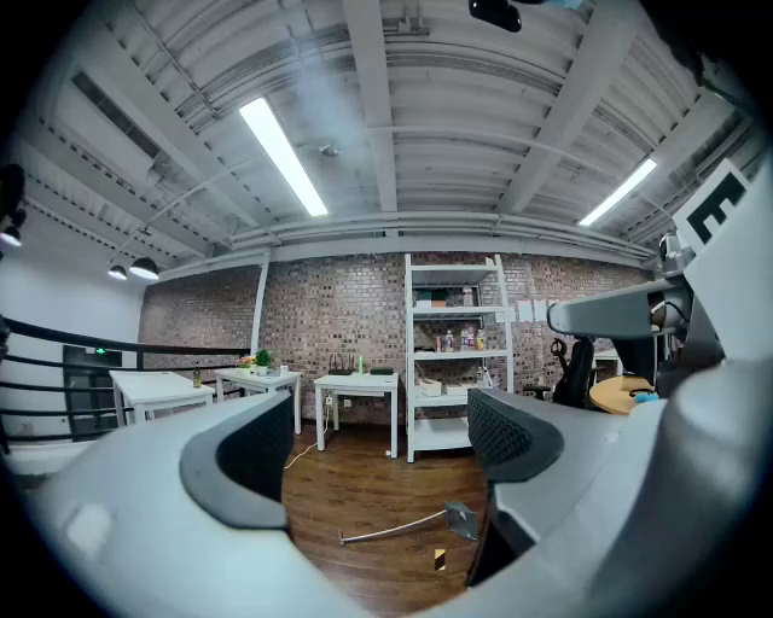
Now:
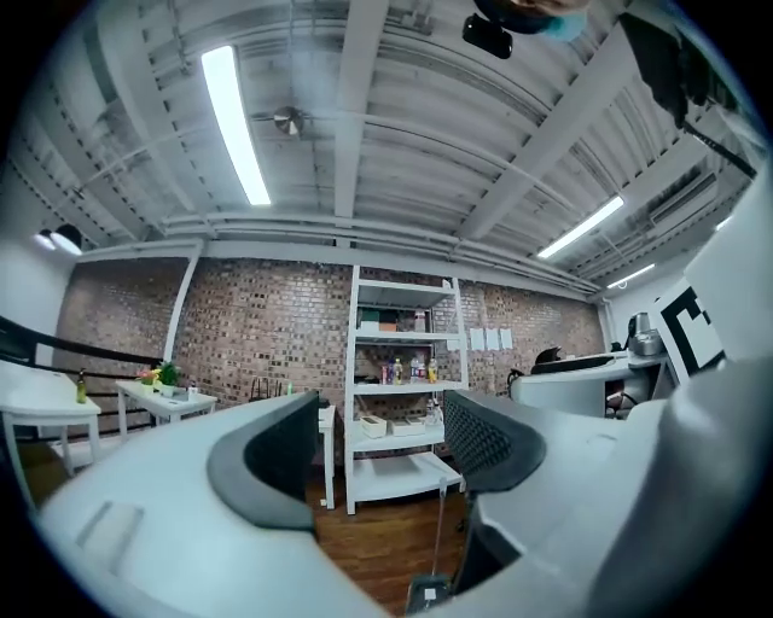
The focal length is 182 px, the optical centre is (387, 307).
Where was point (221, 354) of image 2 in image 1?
[301, 338]
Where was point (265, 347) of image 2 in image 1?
[337, 328]
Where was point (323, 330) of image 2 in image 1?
[383, 310]
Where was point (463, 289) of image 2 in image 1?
[508, 262]
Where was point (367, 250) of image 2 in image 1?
[415, 236]
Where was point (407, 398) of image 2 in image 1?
[459, 366]
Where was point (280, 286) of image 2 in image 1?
[343, 278]
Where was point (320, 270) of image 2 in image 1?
[375, 260]
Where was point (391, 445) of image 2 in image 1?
[447, 403]
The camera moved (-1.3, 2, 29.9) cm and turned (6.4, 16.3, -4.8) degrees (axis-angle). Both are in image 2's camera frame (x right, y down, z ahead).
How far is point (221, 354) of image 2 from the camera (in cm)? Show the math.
In image 1: (301, 338)
Lens distortion: too large to triangulate
Depth ≈ 153.6 cm
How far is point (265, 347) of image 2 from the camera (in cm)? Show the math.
In image 1: (337, 328)
Lens distortion: too large to triangulate
Depth ≈ 169.4 cm
